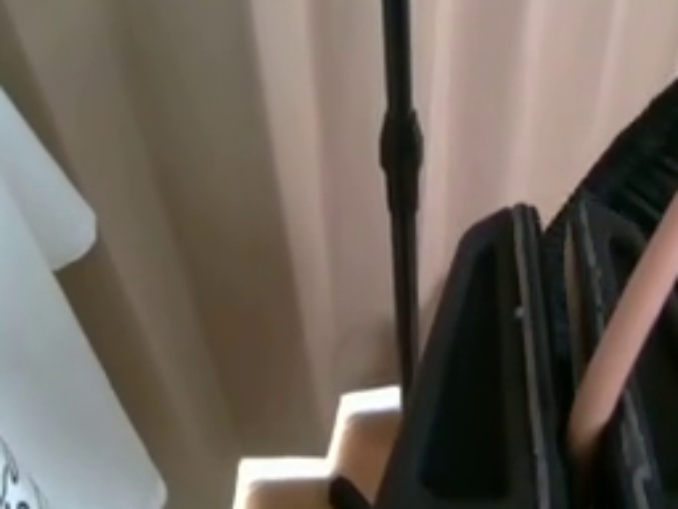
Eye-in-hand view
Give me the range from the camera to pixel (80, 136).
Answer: 79.5cm from the camera.
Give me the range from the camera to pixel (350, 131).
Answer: 108.8cm from the camera.
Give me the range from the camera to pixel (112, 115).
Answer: 85.2cm from the camera.
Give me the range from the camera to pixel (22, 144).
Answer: 69.3cm from the camera.
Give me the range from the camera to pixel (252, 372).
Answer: 123.3cm from the camera.
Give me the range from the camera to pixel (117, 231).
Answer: 88.1cm from the camera.
